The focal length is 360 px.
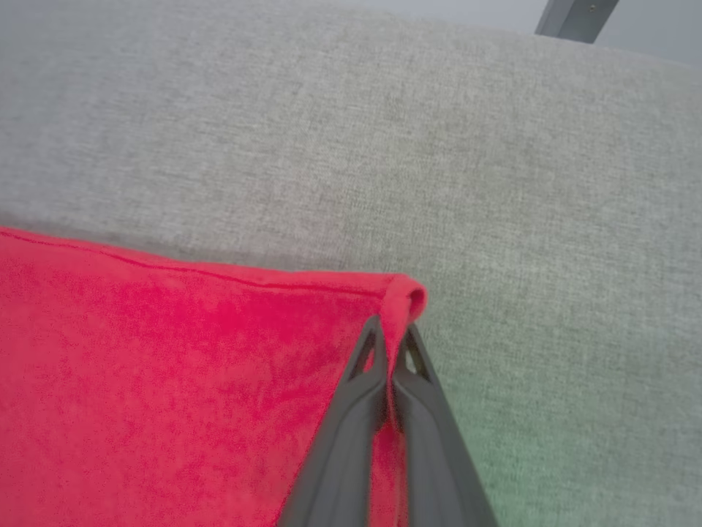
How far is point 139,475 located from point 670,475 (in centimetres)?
17.7

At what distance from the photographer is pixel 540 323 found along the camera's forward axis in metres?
0.13

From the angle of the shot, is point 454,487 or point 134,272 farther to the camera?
point 134,272

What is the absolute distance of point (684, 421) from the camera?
11.6cm

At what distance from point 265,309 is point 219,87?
0.10 meters

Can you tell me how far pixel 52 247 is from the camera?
0.463ft

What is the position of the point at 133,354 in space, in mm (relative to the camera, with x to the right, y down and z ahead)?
(-73, 31, 129)

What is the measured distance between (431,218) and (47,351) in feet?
0.48

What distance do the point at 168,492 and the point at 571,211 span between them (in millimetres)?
174

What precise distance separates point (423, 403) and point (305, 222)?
0.293ft

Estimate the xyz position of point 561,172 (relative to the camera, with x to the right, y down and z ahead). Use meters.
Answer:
(0.089, -0.038, 0.144)

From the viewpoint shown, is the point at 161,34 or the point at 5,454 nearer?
the point at 5,454

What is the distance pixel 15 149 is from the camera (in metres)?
0.16

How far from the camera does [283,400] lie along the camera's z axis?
0.396 feet

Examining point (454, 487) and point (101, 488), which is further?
point (101, 488)

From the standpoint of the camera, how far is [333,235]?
0.462 feet

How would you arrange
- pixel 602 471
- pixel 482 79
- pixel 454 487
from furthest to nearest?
pixel 482 79 → pixel 602 471 → pixel 454 487

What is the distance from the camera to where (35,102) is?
168 mm

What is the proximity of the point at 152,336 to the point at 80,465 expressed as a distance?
0.04 meters

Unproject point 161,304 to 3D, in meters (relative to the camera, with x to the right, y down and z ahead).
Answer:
(-0.066, 0.014, 0.132)

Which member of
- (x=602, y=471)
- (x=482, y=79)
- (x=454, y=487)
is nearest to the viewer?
(x=454, y=487)

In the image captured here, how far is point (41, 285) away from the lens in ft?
0.45

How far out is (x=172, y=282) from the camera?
0.440 feet
